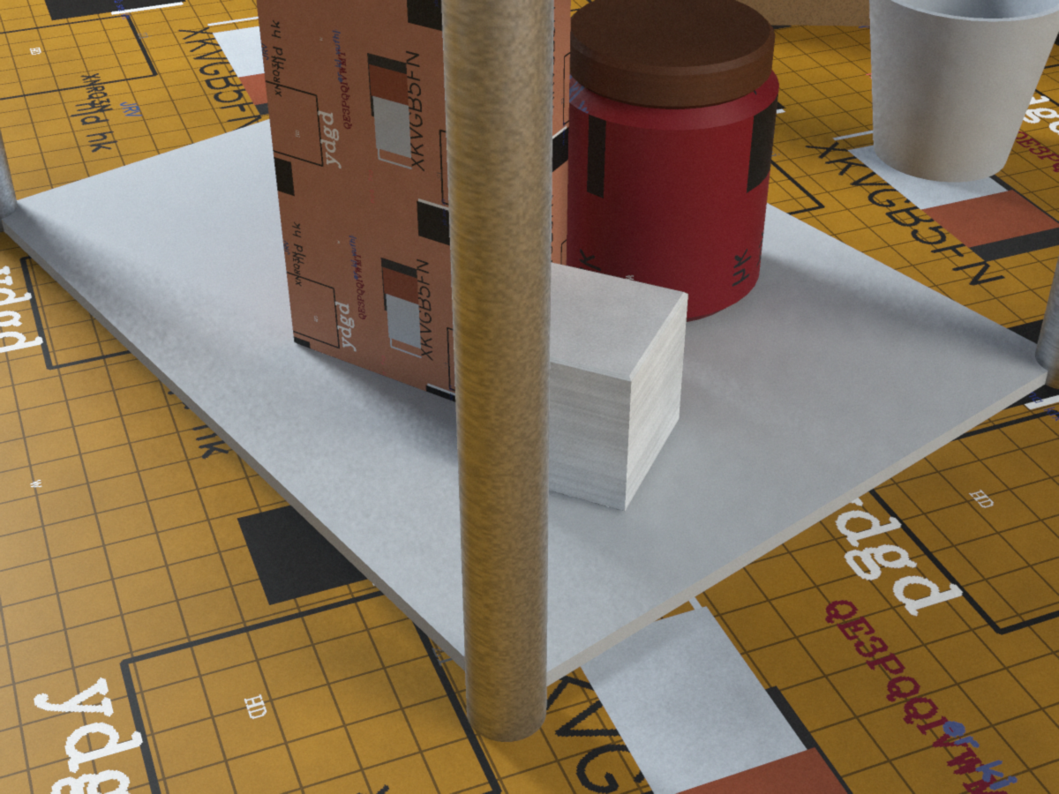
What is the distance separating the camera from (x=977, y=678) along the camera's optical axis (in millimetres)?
418

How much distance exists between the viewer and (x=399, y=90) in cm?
45.3

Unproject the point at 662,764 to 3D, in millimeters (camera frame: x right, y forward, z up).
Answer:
(35, 394, -96)

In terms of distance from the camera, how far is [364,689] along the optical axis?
16.34 inches

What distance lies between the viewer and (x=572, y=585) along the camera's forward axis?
44.0 centimetres

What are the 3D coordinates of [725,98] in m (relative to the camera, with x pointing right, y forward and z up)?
(0.065, 0.500, 0.099)

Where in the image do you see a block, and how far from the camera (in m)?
(611, 381), 0.439 m

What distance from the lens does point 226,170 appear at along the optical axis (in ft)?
2.121

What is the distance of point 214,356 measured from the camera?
0.534 meters

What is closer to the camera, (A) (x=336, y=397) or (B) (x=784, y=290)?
(A) (x=336, y=397)

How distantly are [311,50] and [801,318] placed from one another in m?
0.205

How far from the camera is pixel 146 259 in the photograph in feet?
1.927

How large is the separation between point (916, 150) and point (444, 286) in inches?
10.23

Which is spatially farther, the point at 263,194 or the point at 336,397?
the point at 263,194

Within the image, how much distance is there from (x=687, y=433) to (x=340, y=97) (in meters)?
0.155

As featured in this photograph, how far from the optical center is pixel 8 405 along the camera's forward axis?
0.520m

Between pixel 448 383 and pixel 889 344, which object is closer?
pixel 448 383

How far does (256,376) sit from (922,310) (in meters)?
0.244
